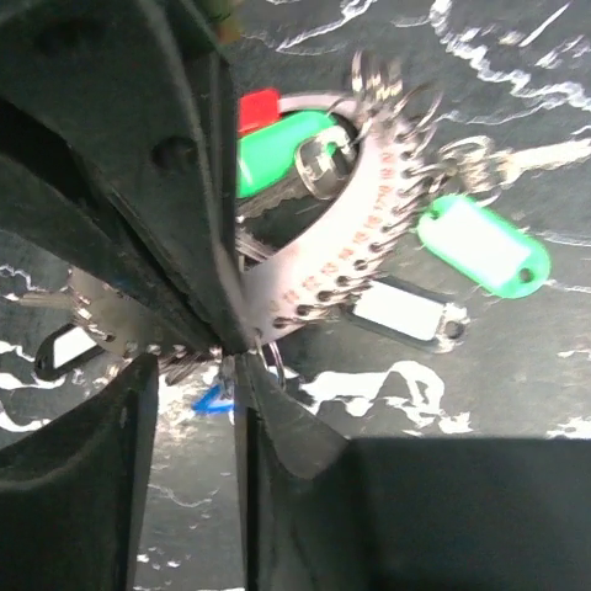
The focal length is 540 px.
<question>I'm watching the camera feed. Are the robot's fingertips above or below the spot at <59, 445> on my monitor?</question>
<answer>Above.</answer>
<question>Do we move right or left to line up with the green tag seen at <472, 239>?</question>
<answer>Right.</answer>
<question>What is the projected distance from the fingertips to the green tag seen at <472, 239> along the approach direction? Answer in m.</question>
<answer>0.06m.</answer>
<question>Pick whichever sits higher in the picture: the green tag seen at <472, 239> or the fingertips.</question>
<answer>The green tag seen at <472, 239>.</answer>
